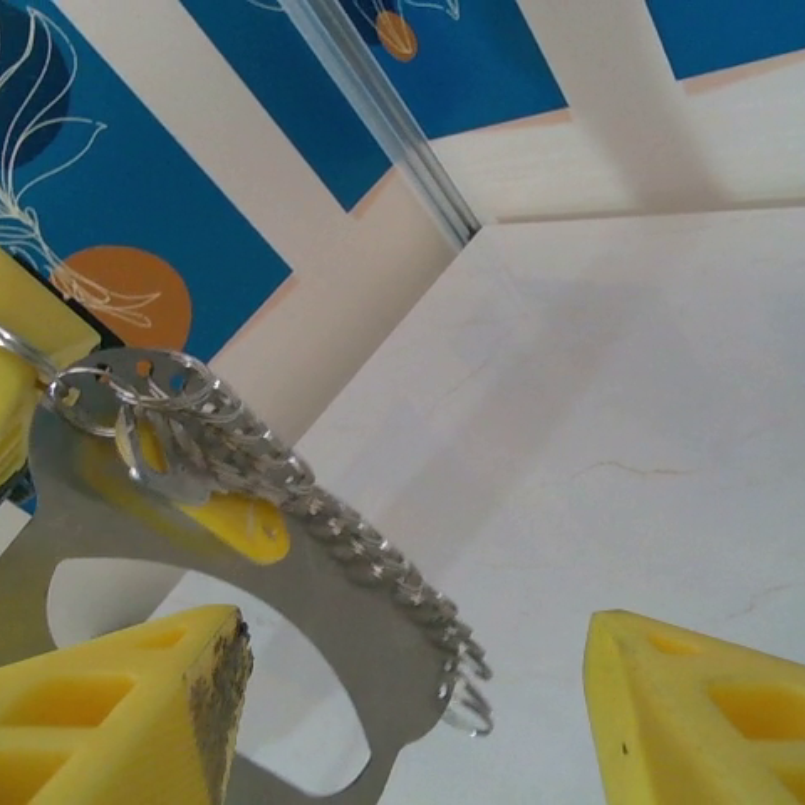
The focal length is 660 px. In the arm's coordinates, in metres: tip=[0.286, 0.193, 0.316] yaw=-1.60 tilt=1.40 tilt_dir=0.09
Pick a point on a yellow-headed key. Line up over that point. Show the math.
Yellow-headed key: pixel (227, 514)
Where the gripper would land: below the image
Offset right in the image ≈ -0.050 m
Offset up in the image ≈ 0.047 m
Image right, in the arm's axes = (cos(yaw), sin(yaw)) = (cos(-1.60), sin(-1.60)) = (-0.029, -1.000)
Image up, in the arm's axes = (-sin(yaw), cos(yaw)) = (1.000, -0.029)
Move = offset right × image right + offset up × image up = -0.050 × (-0.029, -1.000) + 0.047 × (1.000, -0.029) = (0.048, 0.049) m
Goal = tip + move = (0.286, 0.193) + (0.048, 0.049) = (0.334, 0.242) m
Distance to move = √(0.048² + 0.049²) = 0.069 m
Already lined up (within 0.02 m)? 0.069 ≥ 0.02, so no
